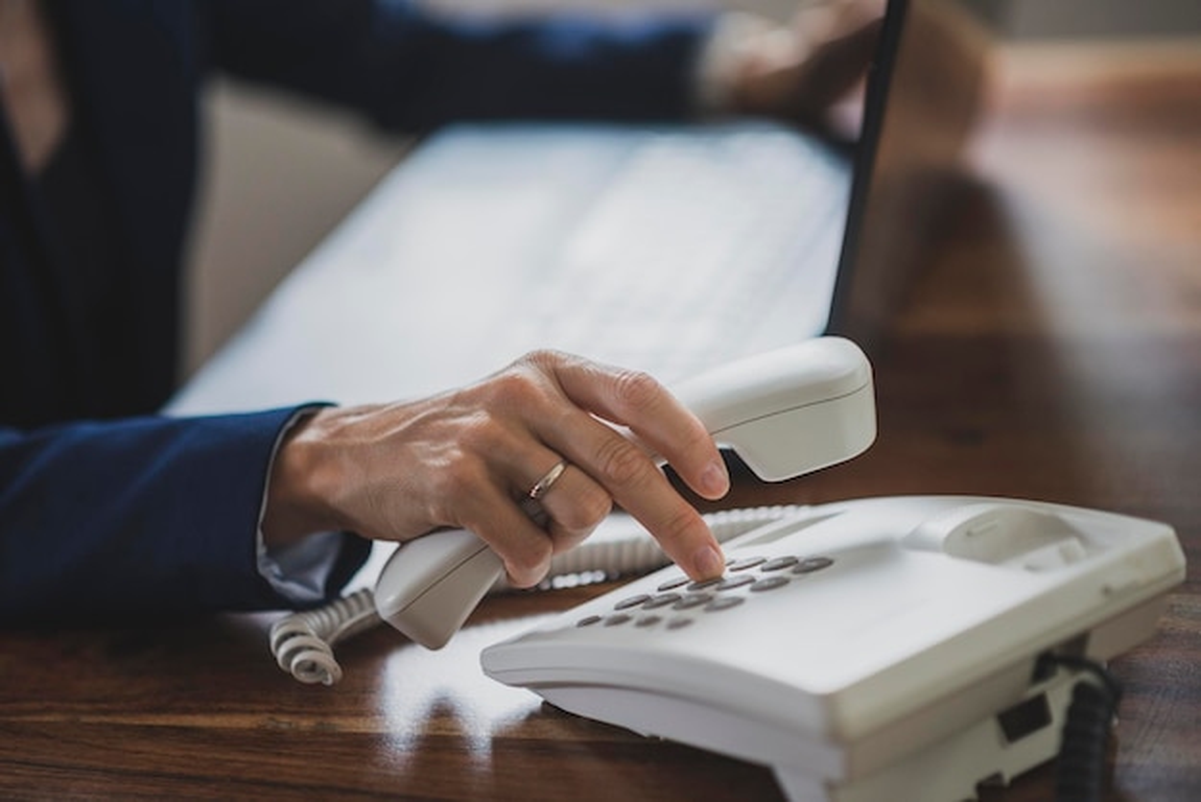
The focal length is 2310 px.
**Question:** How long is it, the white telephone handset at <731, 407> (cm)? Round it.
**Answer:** It measures roughly 20cm.

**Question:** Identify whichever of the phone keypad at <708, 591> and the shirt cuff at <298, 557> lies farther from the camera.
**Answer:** The shirt cuff.

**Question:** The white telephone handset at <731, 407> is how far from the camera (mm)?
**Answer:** I'd estimate 825mm.

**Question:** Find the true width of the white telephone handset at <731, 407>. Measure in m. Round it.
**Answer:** I'd estimate 0.05m.

